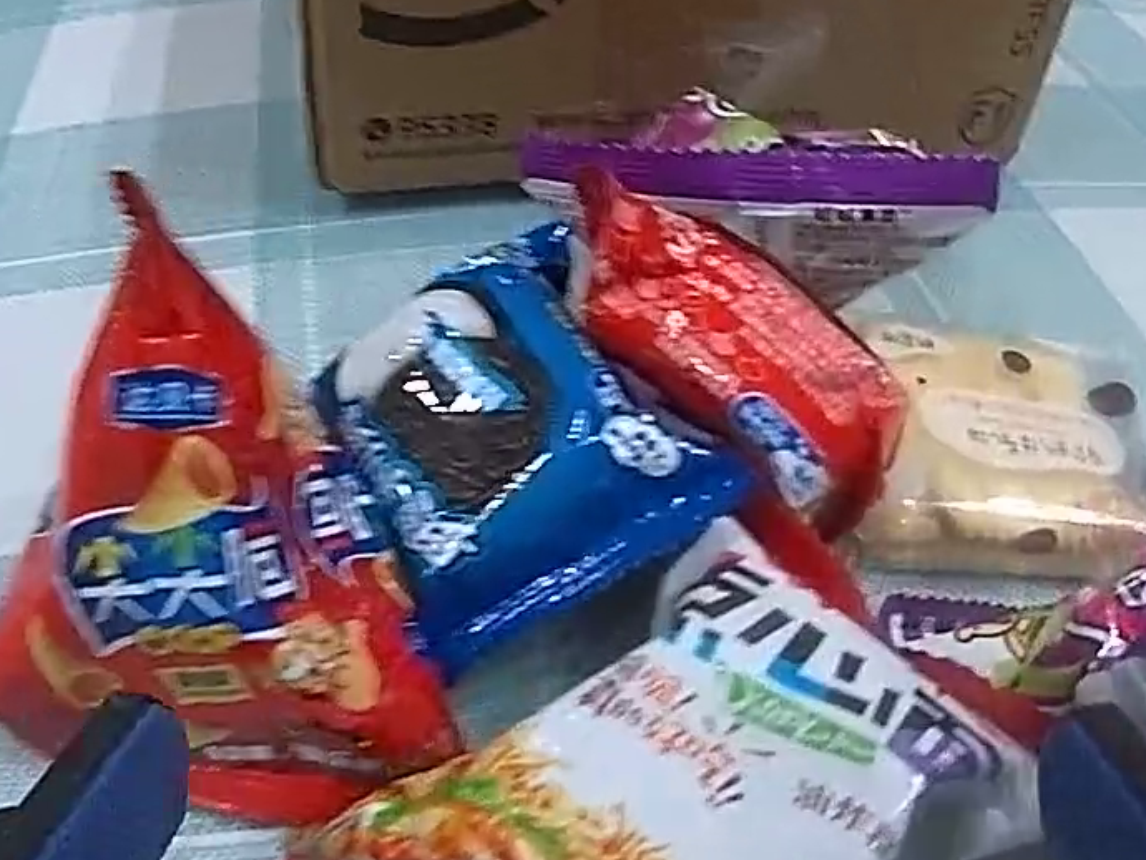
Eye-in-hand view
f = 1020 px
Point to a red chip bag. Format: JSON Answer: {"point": [178, 561]}
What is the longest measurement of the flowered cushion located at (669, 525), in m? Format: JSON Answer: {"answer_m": null}
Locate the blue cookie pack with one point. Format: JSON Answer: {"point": [510, 445]}
